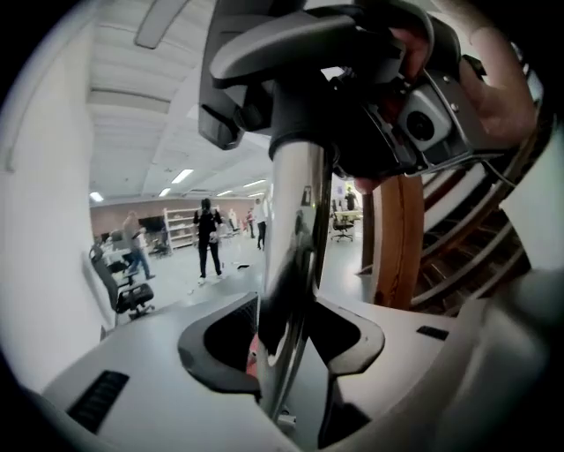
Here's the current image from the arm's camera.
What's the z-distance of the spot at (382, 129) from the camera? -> 0.08 m
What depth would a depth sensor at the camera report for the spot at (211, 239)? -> 2.34 m
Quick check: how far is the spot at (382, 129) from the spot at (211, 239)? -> 2.68 m
